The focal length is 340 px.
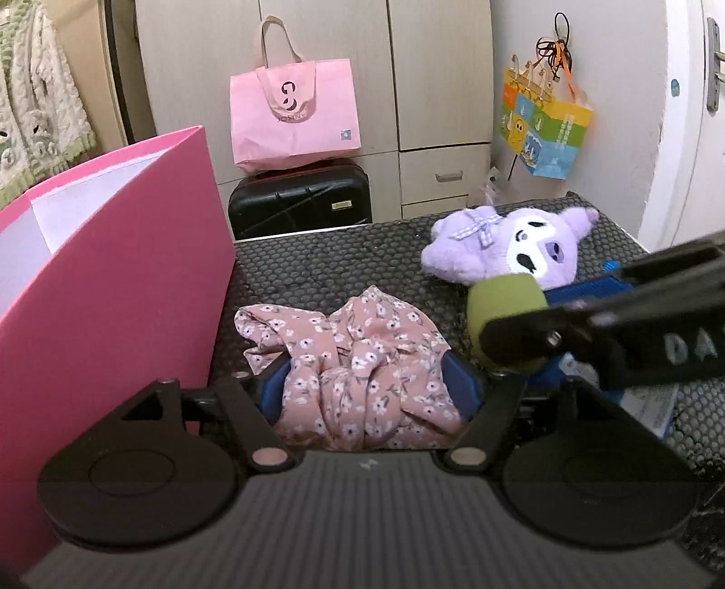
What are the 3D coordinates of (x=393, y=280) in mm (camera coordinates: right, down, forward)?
(18, 0, 225)

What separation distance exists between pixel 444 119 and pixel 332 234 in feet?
2.823

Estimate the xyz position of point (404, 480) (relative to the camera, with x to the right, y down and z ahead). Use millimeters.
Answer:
(7, 36, 53)

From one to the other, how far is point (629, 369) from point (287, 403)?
0.106m

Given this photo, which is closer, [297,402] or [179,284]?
[297,402]

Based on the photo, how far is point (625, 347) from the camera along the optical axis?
0.063 meters

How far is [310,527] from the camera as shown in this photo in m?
0.041

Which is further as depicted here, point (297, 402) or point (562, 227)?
point (562, 227)

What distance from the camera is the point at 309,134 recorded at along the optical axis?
0.751m

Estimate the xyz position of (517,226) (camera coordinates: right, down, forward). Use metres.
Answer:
(0.092, -0.032, 0.190)

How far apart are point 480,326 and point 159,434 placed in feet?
0.419

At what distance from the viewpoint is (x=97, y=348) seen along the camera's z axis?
77mm

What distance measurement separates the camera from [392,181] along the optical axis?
3.391ft

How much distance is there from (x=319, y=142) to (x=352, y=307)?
0.694 meters

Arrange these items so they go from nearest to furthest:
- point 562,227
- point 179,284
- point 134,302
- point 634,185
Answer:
point 134,302, point 179,284, point 562,227, point 634,185

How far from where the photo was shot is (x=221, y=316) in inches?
8.14

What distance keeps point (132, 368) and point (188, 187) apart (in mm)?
112

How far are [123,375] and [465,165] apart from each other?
3.733 feet

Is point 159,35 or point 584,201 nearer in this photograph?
point 584,201

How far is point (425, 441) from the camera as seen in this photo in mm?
111

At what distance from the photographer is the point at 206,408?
0.083 meters

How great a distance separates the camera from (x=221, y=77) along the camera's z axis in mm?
724

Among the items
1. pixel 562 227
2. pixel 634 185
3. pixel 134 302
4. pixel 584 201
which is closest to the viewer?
pixel 134 302
